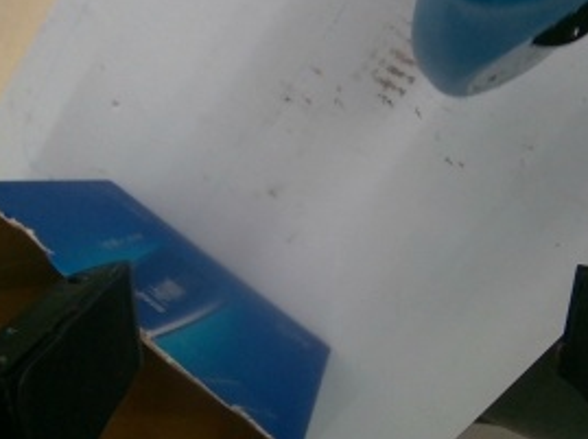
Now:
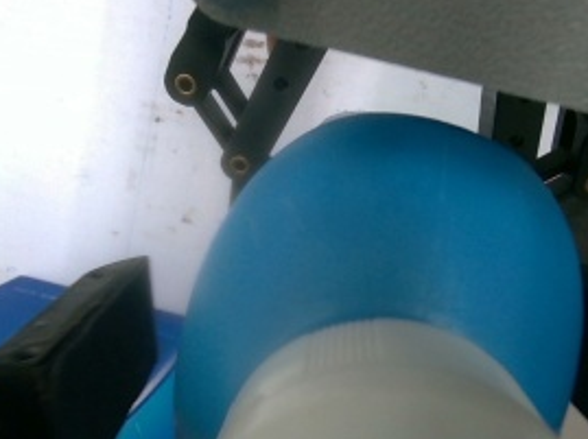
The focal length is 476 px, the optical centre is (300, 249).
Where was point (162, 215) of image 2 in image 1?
[254, 180]
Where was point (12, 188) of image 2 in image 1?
[138, 105]
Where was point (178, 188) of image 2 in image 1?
[277, 163]
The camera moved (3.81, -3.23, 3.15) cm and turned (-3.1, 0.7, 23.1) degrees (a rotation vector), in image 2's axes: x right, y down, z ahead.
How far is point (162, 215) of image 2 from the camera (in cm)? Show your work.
Same point in image 1: (254, 180)
Lens distortion: small
Without the rotation = (254, 180) rotated by (3.1, -0.7, -23.1) degrees = (219, 179)
Disparity in x = 219 − 162 = 57 px
Pixels from centre = 219 − 300 = -81 px
Depth = (focal length × move right − pixels from centre × move ahead) / disparity = (476 × 3.81 − (-81) × 3.15) / 57 = (1813.56 − (-255.15)) / 57 = 2068.71 / 57 = 36.3 cm
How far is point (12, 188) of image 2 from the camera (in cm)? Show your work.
Same point in image 1: (138, 105)
Lens distortion: small
Without the rotation = (138, 105) rotated by (3.1, -0.7, -23.1) degrees = (80, 155)
Disparity in x = 80 − 12 = 68 px
Pixels from centre = 80 − 300 = -220 px
Depth = (focal length × move right − pixels from centre × move ahead) / disparity = (476 × 3.81 − (-220) × 3.15) / 68 = (1813.56 − (-693)) / 68 = 2506.56 / 68 = 36.9 cm
